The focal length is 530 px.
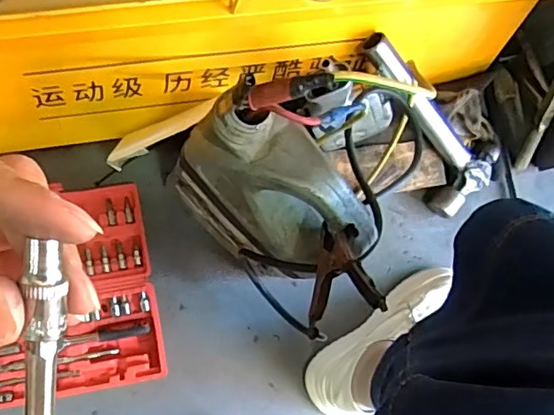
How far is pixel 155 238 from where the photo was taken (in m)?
0.70

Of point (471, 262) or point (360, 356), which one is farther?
point (360, 356)

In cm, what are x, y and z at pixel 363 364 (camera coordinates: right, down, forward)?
(10.5, 19.7, 66.9)

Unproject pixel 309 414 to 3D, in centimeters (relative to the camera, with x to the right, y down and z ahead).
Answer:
(4.3, 29.1, 73.4)

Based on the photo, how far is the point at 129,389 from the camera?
67.7cm

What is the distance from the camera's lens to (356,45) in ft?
2.25

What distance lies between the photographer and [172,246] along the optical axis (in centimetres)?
71.1

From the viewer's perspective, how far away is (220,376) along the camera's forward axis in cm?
71.3

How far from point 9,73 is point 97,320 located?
31.4cm

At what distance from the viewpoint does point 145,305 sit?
673 mm

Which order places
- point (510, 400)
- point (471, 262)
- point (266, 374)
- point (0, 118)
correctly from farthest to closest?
point (266, 374)
point (0, 118)
point (471, 262)
point (510, 400)

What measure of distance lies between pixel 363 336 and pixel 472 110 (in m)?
0.34

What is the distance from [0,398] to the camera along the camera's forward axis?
612 millimetres

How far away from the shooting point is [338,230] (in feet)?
1.62

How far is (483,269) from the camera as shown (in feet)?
1.61

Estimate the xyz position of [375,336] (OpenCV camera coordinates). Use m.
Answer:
(0.123, 0.168, 0.697)

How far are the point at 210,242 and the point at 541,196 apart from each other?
20.66 inches

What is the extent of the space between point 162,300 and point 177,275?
4.0 centimetres

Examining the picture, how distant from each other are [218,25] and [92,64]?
0.14 meters

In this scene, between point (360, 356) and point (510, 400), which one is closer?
point (510, 400)

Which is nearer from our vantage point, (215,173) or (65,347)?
(215,173)

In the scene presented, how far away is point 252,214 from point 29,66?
29.1 centimetres

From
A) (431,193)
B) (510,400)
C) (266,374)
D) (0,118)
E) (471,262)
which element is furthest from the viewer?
(431,193)
